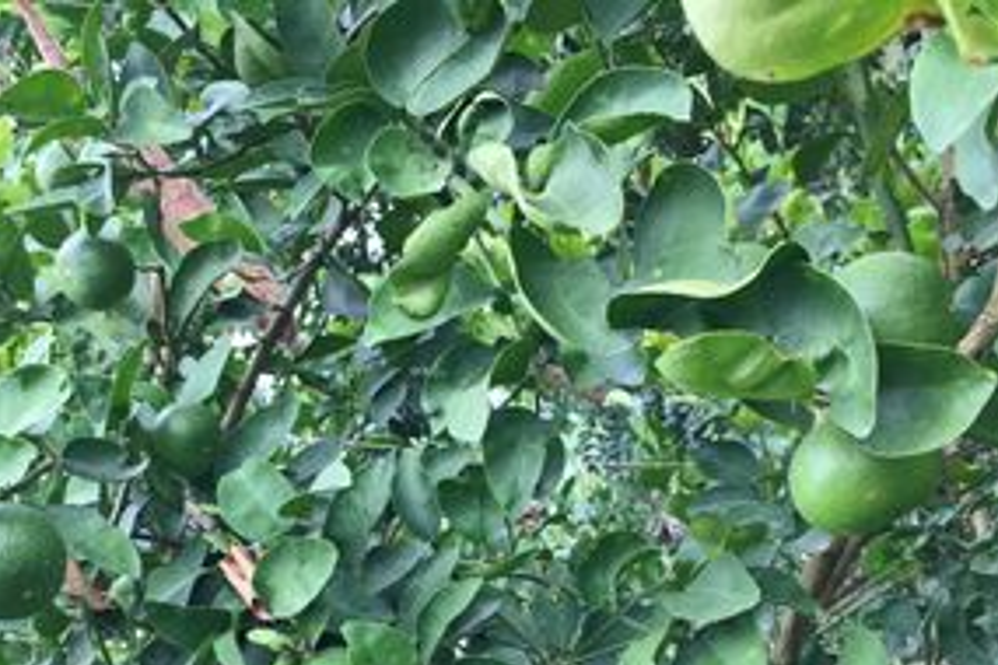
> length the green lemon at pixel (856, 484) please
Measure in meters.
It comes to about 0.05 meters.
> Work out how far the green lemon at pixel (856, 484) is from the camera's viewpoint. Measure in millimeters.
It's 794 millimeters away.
